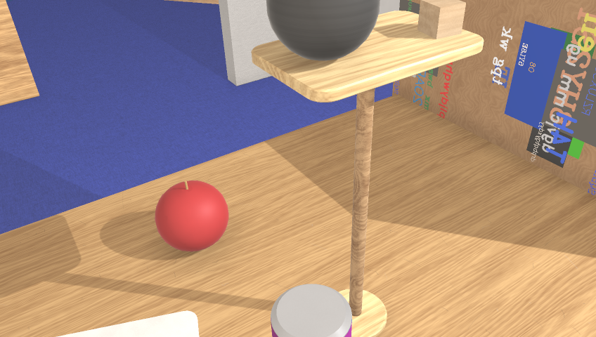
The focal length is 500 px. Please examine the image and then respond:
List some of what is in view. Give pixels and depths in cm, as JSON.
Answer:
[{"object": "cube", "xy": [441, 17], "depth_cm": 32.4}]

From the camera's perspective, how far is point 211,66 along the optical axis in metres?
2.716

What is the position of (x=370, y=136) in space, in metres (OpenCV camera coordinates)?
(0.053, -0.023, 0.364)

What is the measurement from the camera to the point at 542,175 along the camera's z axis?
26.18 inches

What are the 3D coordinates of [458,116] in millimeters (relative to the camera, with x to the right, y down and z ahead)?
(249, -80, 774)

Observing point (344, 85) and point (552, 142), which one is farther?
point (552, 142)

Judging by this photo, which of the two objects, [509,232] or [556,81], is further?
[556,81]

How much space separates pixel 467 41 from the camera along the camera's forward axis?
1.068 feet

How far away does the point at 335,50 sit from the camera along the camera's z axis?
11.11 inches

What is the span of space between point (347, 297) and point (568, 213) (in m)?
0.304

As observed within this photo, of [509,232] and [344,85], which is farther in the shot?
[509,232]

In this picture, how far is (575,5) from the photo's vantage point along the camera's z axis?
1.861ft

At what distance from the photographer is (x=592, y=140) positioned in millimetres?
603

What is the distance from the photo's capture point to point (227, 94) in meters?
2.420

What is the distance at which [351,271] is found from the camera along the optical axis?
1.460ft

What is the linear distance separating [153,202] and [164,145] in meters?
1.451

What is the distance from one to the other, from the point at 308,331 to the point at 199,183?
280 mm

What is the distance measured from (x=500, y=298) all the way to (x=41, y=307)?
0.460 meters
